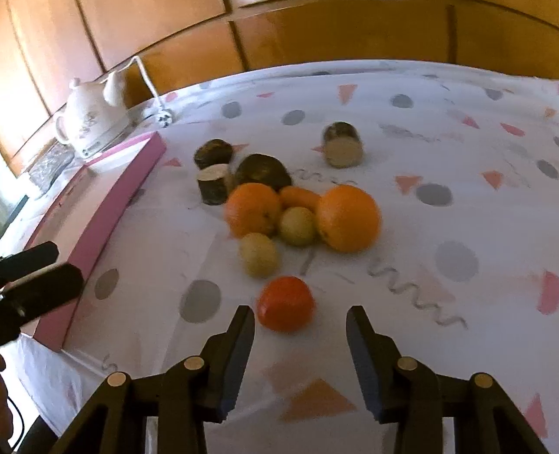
point (130, 266)/point (139, 346) closer to camera: point (139, 346)
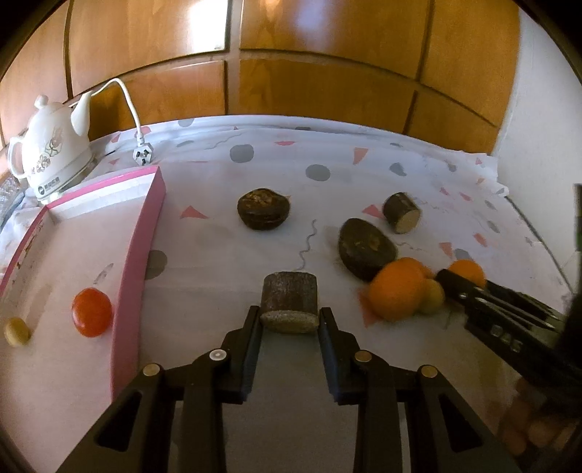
point (428, 149)/point (165, 226) closer to camera: point (165, 226)
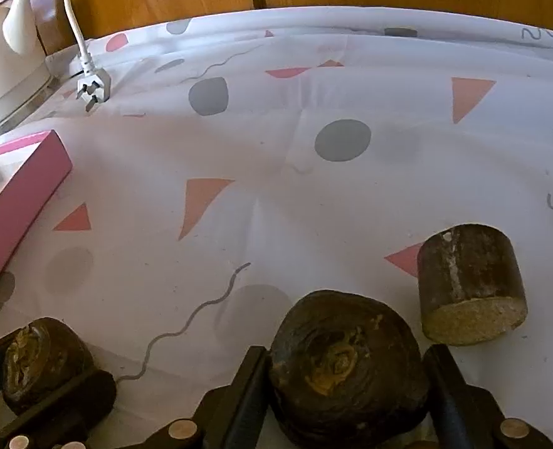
point (389, 349)/point (547, 29) closer to camera: point (389, 349)
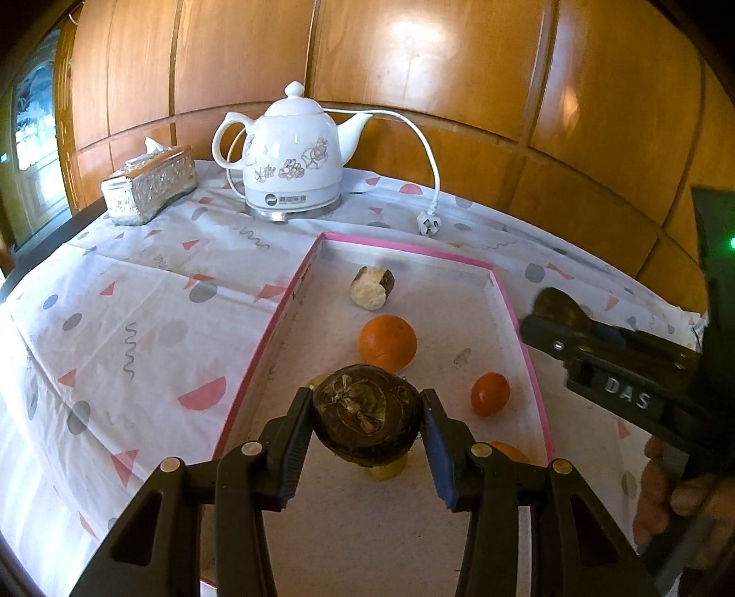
point (458, 233)/point (365, 226) closer to camera: point (365, 226)
